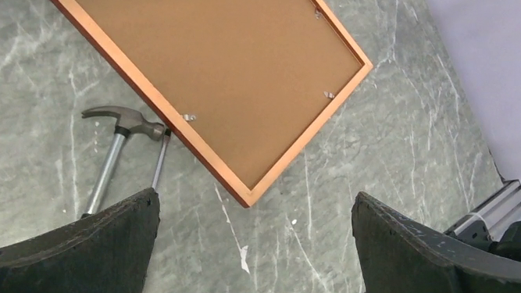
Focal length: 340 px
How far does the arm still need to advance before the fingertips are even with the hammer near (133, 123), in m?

0.173 m

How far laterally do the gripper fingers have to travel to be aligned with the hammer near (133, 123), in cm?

14.2 cm to the left

